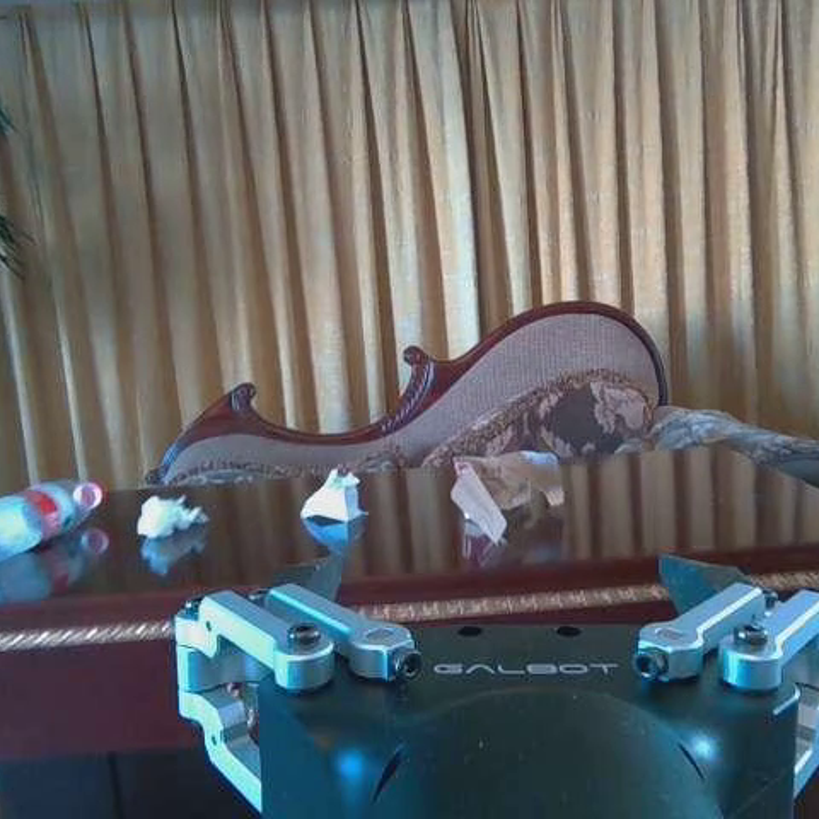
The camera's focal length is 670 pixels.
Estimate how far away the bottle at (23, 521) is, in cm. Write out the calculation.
Real size ≈ 5.8 cm
Edge pixels: (15, 495), (32, 547)
Size in pixels = √((32 - 15)² + (547 - 495)²) = 55 px
Distance = focal length · real size / size in pixels = 670 · 5.8 / 55 = 70.7 cm
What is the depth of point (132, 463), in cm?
275.5
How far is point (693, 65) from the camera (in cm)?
264.1
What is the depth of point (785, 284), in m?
2.75
